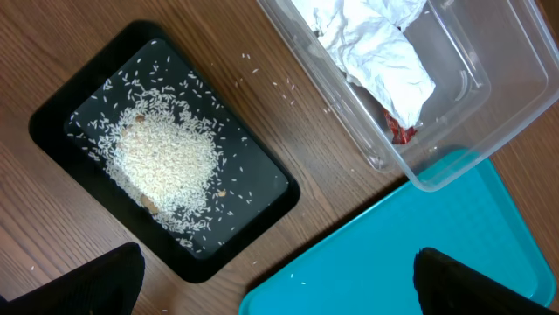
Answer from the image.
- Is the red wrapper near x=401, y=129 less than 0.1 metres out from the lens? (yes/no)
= no
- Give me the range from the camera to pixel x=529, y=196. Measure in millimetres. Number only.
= 417
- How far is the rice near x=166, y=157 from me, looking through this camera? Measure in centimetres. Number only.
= 35.5
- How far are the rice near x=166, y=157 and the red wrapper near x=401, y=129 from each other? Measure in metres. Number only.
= 0.286
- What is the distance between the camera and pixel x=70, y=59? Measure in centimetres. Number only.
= 32.9
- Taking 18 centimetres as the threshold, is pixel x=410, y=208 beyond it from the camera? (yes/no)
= yes
